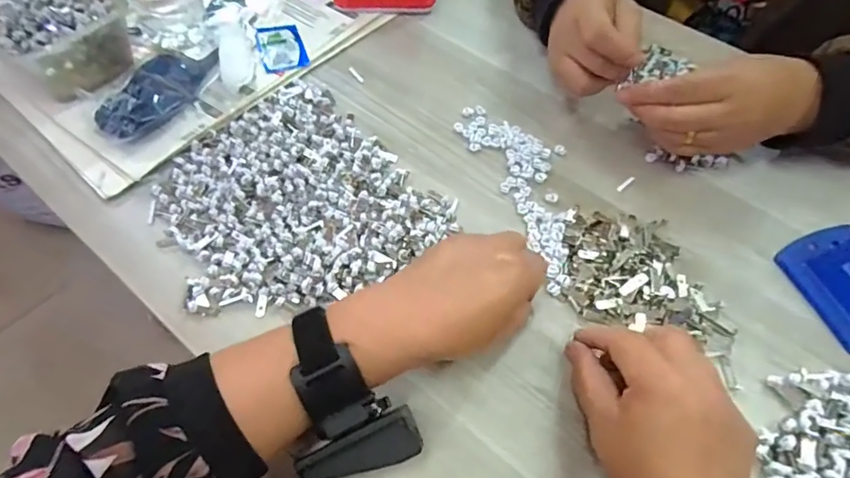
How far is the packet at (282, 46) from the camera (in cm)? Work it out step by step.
Edge pixels: (268, 27), (282, 74)
Actual size ≈ 5.0 cm
Size in the image = √((282 − 268)² + (74 − 27)²) = 49 px
Focal length ≈ 500 px
Distance = focal length × actual size / size in the image = 500 × 5.0 / 49 = 51.0 cm
